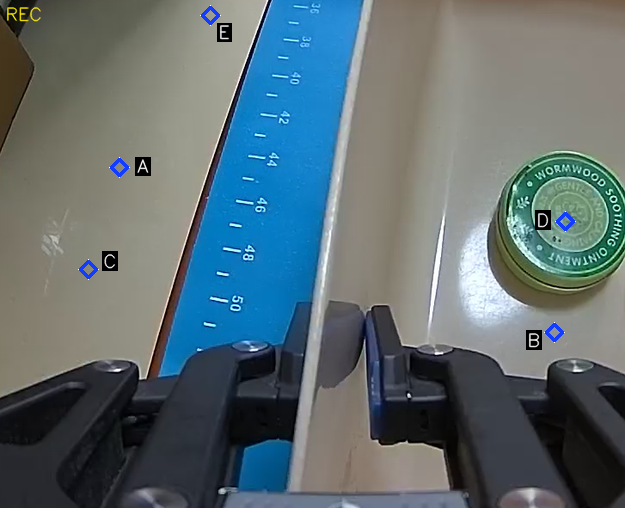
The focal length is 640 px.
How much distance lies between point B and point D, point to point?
approximately 3.9 cm

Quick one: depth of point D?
approximately 20.5 cm

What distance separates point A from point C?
approximately 13.8 cm

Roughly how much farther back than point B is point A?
approximately 57.3 cm

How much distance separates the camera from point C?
approximately 73.9 cm

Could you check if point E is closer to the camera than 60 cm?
nope

